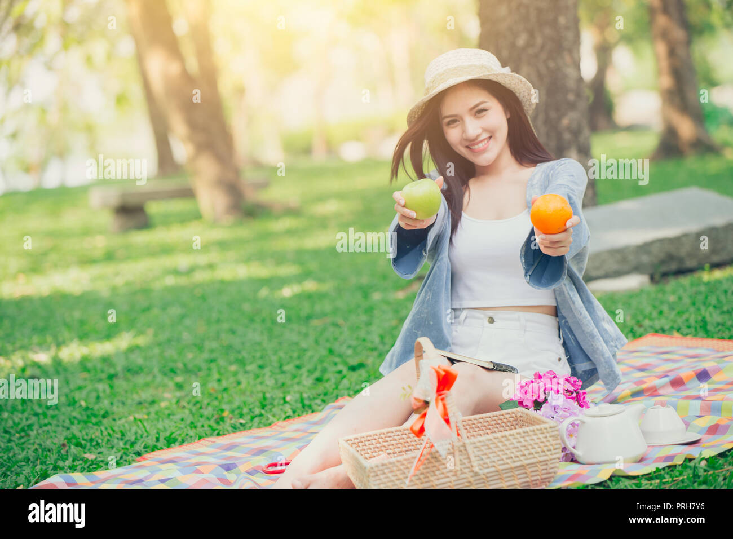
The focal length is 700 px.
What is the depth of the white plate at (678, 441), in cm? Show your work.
Edge pixels: (648, 445), (699, 434)
Real size: about 22.6 cm
Size in the image = sqrt((699 - 648)^2 + (445 - 434)^2) = 52 px
Depth = focal length * real size / size in the image = 700 * 22.6 / 52 = 304.2 cm
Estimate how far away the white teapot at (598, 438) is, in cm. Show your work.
Edge pixels: (559, 434), (642, 434)
Real size: about 33.8 cm
Size in the image = 642 - 559 = 83 px
Depth = focal length * real size / size in the image = 700 * 33.8 / 83 = 285.1 cm
